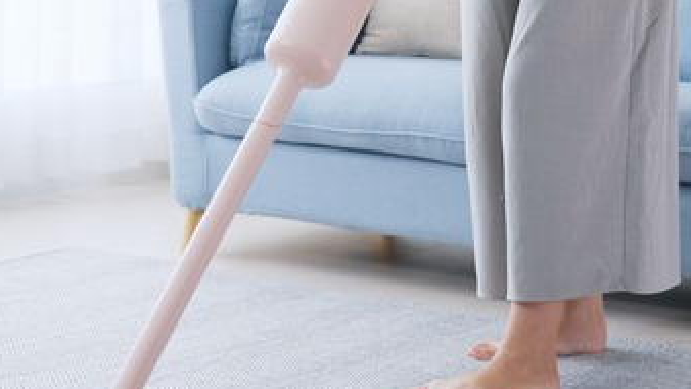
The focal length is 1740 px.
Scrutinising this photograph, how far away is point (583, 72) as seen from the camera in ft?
7.95

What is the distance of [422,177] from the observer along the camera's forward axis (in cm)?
329

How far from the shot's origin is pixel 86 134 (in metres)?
4.41

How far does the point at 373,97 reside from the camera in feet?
10.9

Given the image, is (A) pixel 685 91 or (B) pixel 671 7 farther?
(A) pixel 685 91

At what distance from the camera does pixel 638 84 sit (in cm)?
248

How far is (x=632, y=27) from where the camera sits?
2449 millimetres

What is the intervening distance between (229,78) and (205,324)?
70 cm

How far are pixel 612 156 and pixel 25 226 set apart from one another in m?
1.82

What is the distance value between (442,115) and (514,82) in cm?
77

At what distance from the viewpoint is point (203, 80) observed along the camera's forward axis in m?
3.57

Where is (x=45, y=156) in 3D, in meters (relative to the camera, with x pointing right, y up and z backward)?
(-0.74, 0.09, -4.29)

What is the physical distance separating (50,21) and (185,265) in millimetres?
2290

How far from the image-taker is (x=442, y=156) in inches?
127

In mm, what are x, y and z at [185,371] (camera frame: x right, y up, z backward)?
(-243, -268, -2652)

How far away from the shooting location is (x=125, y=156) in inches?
178

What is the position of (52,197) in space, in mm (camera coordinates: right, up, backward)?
(-727, -7, -4316)

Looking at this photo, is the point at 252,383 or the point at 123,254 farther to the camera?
the point at 123,254

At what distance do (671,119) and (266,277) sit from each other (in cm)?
111

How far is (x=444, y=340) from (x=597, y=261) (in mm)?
493
